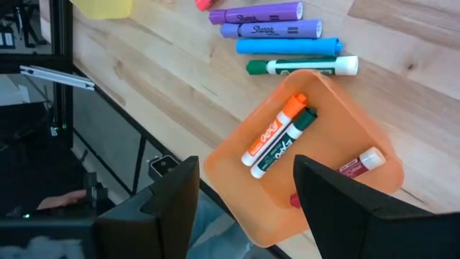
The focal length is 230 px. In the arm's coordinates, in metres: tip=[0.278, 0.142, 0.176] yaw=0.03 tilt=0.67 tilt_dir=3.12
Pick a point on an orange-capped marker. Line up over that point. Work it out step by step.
Orange-capped marker: pixel (274, 129)
Going straight down, the gripper lands at: (346, 102)
Gap right in the image ≈ -0.069 m
Gap up in the image ≈ -0.039 m
Image right, in the arm's axes = (cos(yaw), sin(yaw)) = (cos(0.03), sin(0.03)) = (1.000, 0.030)
Image up, in the arm's axes = (-sin(yaw), cos(yaw)) = (-0.030, 1.000)
Move = gap right * image right + gap up * image up = -0.069 * (1.000, 0.030) + (-0.039) * (-0.030, 1.000) = (-0.068, -0.041) m
New position = tip + move = (0.278, 0.142) + (-0.068, -0.041) = (0.210, 0.101) m
Length of the move = sqrt((-0.068)^2 + (-0.041)^2) = 0.079 m
Lined up already (within 0.02 m)? 0.079 >= 0.02, so no
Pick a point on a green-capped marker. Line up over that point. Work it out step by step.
Green-capped marker: pixel (283, 144)
Going straight down, the gripper lands at: (346, 102)
Gap right in the image ≈ -0.056 m
Gap up in the image ≈ -0.053 m
Image right, in the arm's axes = (cos(yaw), sin(yaw)) = (cos(0.03), sin(0.03)) = (1.000, 0.030)
Image up, in the arm's axes = (-sin(yaw), cos(yaw)) = (-0.030, 1.000)
Move = gap right * image right + gap up * image up = -0.056 * (1.000, 0.030) + (-0.053) * (-0.030, 1.000) = (-0.054, -0.055) m
New position = tip + move = (0.278, 0.142) + (-0.054, -0.055) = (0.224, 0.087) m
Length of the move = sqrt((-0.054)^2 + (-0.055)^2) = 0.077 m
Lined up already (within 0.02 m)? 0.077 >= 0.02, so no
